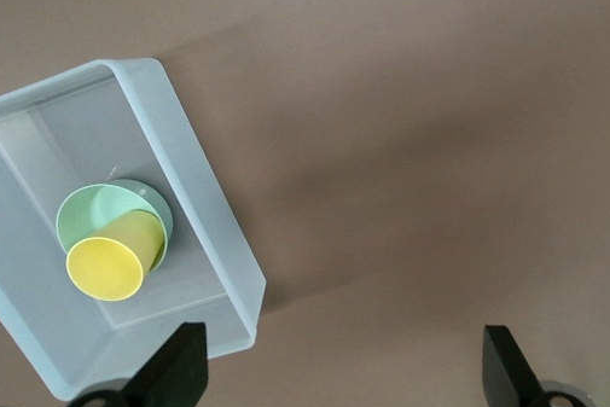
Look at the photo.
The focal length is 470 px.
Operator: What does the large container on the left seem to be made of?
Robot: It seems to be made of translucent plastic.
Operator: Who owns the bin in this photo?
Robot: The photo doesn't show who owns the bin, so I can't tell.
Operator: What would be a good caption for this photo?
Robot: A yellow cup and a pale green cup sit in a translucent bin, seen from above between two dark gripper fingers.
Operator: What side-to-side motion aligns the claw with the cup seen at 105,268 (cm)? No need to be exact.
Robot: left: 27
